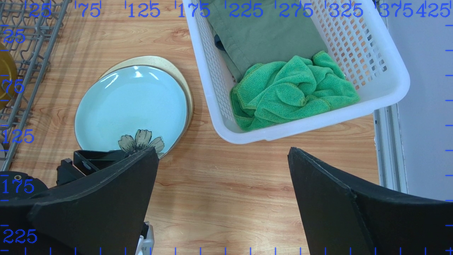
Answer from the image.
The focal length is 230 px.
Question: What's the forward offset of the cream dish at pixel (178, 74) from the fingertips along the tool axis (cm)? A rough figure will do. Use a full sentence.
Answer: Counting only the direction the gripper points, the cream dish at pixel (178, 74) is ahead of the jaw tips by 26 centimetres.

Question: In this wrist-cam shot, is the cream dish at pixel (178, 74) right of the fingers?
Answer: no

